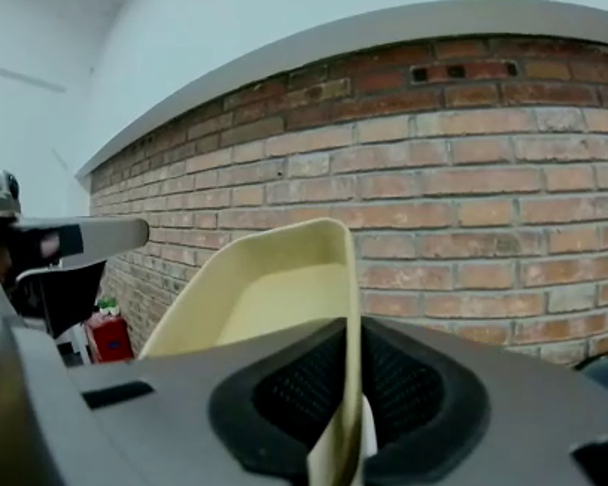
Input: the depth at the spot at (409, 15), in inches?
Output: roughly 8.9 in
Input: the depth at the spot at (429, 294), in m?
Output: roughly 0.372 m
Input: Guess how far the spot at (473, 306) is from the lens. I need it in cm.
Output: roughly 33.3 cm
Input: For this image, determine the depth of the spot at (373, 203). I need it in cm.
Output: roughly 40.8 cm
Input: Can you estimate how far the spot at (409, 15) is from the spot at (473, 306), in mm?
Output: roughly 526 mm
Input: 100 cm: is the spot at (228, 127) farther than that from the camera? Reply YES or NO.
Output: NO
